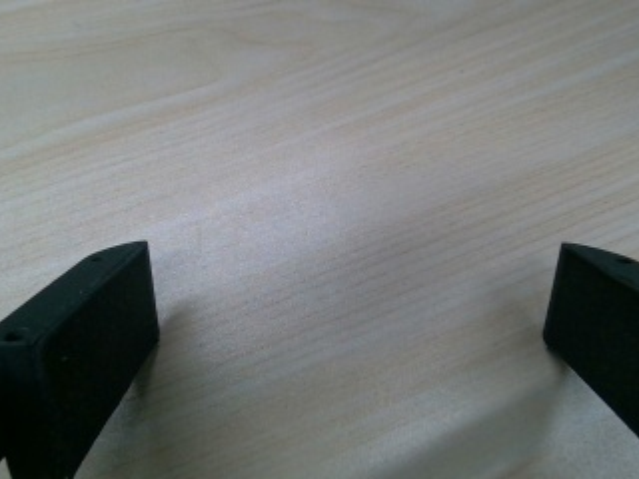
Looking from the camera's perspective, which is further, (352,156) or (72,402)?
(352,156)

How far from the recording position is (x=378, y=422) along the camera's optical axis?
108 millimetres

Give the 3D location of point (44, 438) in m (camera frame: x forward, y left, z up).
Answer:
(0.062, 0.040, -0.029)

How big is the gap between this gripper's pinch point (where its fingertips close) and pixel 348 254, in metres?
0.017

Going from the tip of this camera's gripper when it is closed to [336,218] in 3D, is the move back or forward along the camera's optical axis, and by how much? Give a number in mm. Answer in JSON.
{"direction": "forward", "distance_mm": 22}

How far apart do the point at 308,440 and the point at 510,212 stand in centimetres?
9.1

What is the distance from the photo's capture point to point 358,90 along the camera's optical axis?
0.528ft

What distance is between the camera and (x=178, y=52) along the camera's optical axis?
0.171 metres

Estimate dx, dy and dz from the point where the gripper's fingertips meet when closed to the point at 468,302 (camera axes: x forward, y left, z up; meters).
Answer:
(0.010, -0.035, -0.010)

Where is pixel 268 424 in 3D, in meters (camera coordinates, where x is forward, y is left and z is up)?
(0.107, 0.013, -0.046)

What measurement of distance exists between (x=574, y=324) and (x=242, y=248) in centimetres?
8.7

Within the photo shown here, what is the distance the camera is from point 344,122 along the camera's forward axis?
6.07 inches

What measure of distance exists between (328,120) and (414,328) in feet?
0.258

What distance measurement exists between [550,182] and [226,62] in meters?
0.126

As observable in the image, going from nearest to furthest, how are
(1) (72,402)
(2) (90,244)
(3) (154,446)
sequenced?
(1) (72,402) < (3) (154,446) < (2) (90,244)

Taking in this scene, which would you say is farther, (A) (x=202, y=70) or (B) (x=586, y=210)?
(A) (x=202, y=70)

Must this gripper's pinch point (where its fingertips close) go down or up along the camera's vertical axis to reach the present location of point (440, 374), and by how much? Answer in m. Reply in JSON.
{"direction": "down", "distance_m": 0.028}

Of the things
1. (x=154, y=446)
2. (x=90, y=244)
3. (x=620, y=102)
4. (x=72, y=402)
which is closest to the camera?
(x=72, y=402)

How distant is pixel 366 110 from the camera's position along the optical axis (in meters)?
0.157

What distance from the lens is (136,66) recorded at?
167 mm

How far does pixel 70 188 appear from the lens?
14.0cm

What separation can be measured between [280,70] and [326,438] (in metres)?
0.129

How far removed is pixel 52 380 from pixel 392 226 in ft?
0.322

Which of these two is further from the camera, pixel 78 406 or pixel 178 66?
pixel 178 66

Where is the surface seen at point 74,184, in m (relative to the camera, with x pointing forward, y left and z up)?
(0.141, 0.081, 0.018)

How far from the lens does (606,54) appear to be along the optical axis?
173 mm

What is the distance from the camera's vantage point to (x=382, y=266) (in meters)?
0.128
